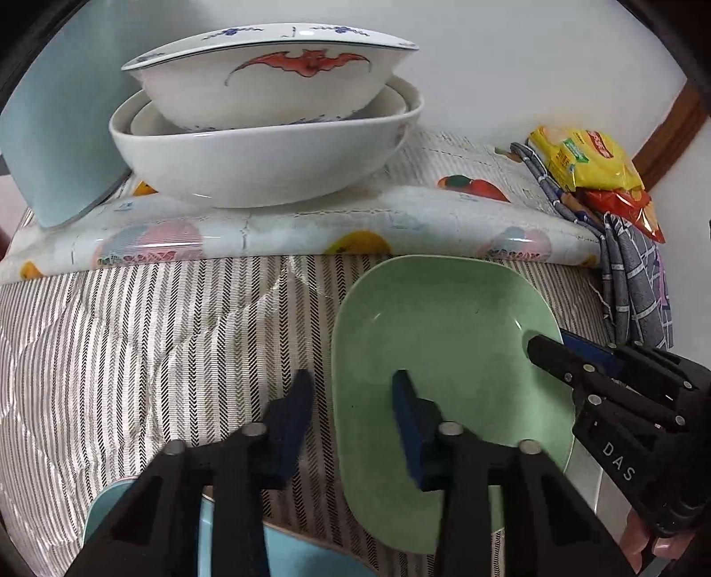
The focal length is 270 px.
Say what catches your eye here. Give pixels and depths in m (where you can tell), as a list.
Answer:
- pale green plate (449, 381): 0.137 m
- fruit-patterned sheet (311, 226): 0.136 m
- yellow snack bag (582, 160)
- striped quilt (146, 337): 0.114 m
- larger white bowl (262, 164): 0.090 m
- light blue jug (57, 133)

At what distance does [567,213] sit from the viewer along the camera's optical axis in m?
0.23

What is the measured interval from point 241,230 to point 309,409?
9.2 cm

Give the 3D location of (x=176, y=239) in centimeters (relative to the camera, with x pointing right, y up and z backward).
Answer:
(-9.2, 3.6, -11.9)

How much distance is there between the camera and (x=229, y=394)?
0.12 m

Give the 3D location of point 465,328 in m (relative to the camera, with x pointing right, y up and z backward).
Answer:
(0.065, -0.011, -0.147)

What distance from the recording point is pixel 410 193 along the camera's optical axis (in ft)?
0.55

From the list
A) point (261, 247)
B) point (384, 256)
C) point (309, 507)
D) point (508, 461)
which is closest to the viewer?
point (508, 461)

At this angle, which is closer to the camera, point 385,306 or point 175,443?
point 175,443

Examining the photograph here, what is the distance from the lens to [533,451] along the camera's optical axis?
0.203 ft

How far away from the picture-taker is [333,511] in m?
0.10

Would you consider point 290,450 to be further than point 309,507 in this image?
No

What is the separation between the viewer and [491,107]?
0.23m

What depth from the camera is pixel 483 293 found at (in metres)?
0.15

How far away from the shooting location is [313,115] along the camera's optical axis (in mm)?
102

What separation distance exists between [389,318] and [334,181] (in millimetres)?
72

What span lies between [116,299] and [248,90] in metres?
0.13

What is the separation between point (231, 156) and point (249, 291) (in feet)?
0.24
